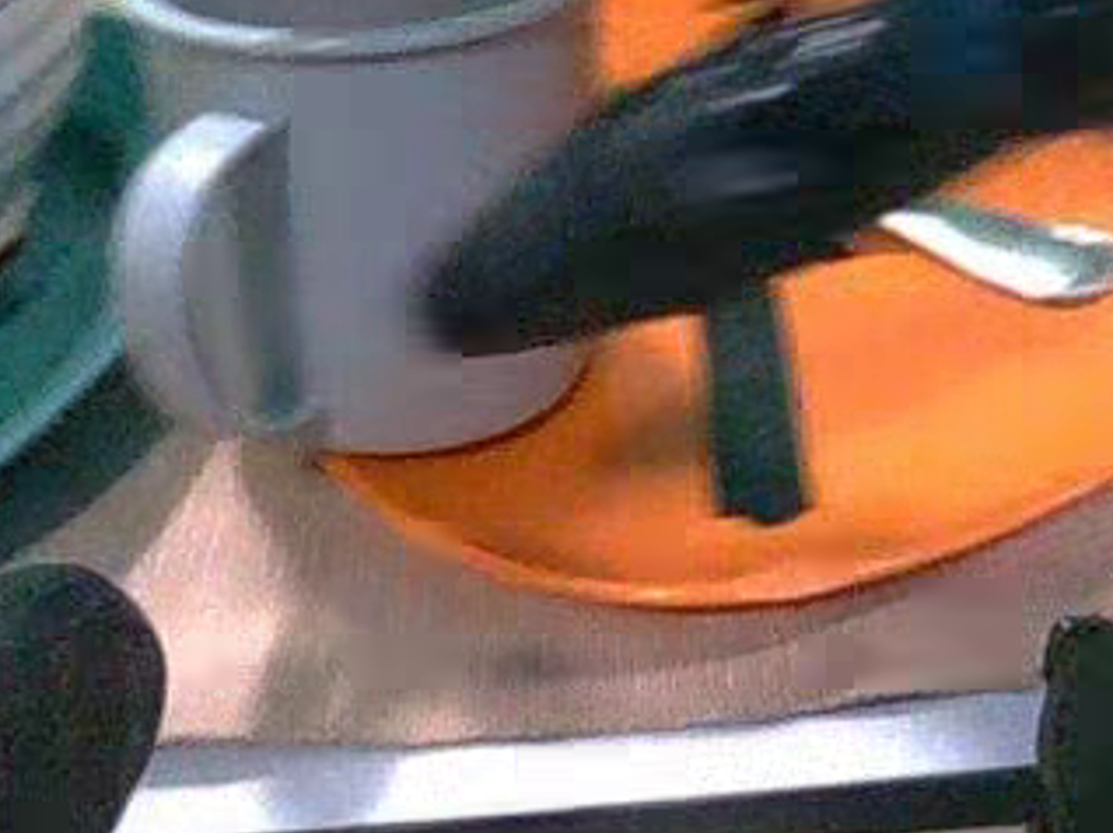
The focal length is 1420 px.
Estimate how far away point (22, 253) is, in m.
0.329
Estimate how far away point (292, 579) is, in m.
0.262
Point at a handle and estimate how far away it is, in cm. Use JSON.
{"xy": [208, 327], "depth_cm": 20.9}
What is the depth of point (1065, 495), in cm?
23.1
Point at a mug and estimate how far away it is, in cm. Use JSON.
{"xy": [348, 99], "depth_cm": 20.2}
